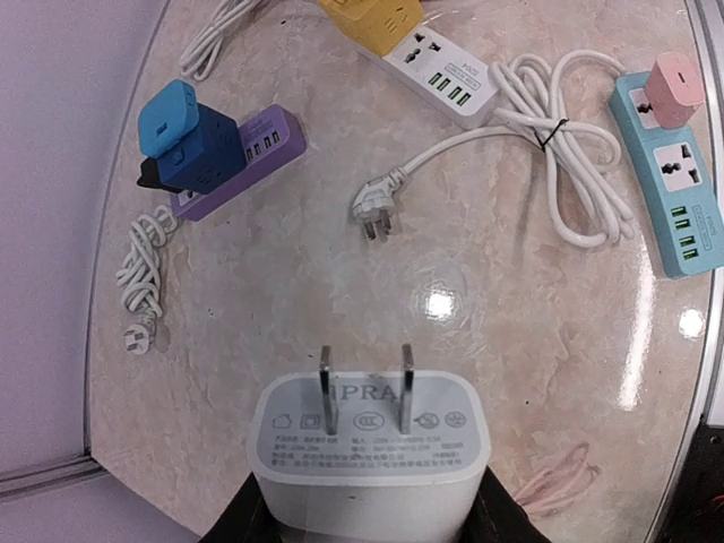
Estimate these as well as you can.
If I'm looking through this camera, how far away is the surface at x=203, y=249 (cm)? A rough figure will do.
Maybe 41 centimeters.
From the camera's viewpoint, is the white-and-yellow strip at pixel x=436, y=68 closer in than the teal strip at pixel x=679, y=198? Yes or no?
No.
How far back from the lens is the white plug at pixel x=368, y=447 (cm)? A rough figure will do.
Estimated at 6 centimeters.
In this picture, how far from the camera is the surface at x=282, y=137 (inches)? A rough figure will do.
Its depth is about 13 inches.
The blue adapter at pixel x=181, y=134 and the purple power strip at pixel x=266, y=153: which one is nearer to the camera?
It looks like the blue adapter is nearer.
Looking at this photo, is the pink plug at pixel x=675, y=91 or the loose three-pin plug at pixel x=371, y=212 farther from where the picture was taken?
I think the loose three-pin plug.
